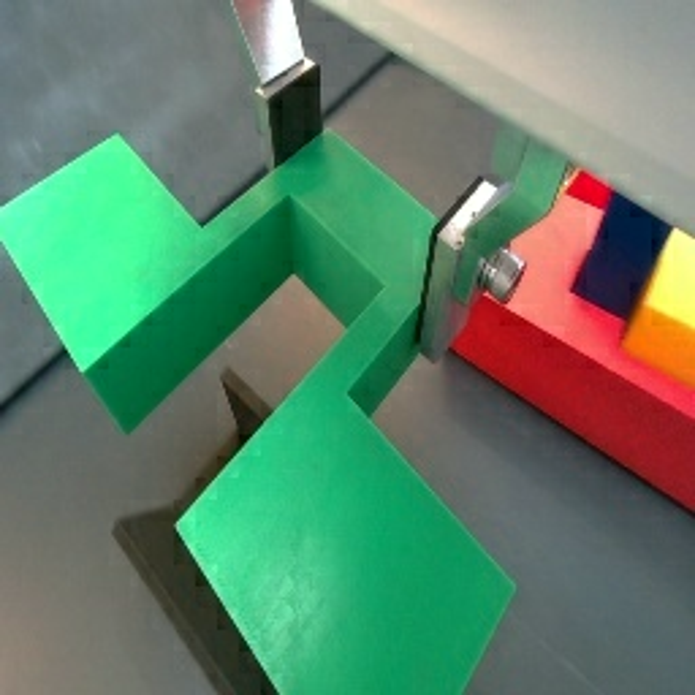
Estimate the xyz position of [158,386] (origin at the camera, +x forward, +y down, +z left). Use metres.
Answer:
(0.143, 0.010, 0.061)

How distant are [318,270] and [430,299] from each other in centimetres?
4.7

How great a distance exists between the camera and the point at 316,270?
15.9 cm

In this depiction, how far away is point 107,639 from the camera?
0.23 metres

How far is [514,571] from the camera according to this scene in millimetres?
230

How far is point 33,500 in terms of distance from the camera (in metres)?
0.27

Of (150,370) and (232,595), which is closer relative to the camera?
(232,595)

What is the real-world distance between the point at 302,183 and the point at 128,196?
6.0cm

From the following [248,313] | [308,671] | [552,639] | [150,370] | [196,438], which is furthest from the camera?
[196,438]

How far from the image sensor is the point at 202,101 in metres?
0.39

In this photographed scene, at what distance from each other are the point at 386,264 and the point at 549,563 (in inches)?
6.89

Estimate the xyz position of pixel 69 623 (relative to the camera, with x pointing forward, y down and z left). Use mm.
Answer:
(231, 114, 149)

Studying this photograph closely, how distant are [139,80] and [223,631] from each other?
340 mm

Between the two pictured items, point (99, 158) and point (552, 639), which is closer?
point (99, 158)

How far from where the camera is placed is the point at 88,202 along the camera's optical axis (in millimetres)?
143

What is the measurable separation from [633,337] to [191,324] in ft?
0.72

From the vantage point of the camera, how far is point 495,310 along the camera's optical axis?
25.4 centimetres

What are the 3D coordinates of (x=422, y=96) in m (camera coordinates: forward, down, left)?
(0.470, -0.210, -0.092)

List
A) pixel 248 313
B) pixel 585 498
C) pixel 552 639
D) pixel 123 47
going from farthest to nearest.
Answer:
pixel 123 47
pixel 585 498
pixel 552 639
pixel 248 313

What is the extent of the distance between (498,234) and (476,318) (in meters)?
0.17

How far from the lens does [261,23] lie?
13.8 cm

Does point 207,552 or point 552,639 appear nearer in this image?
point 207,552

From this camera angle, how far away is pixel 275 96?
14.5cm
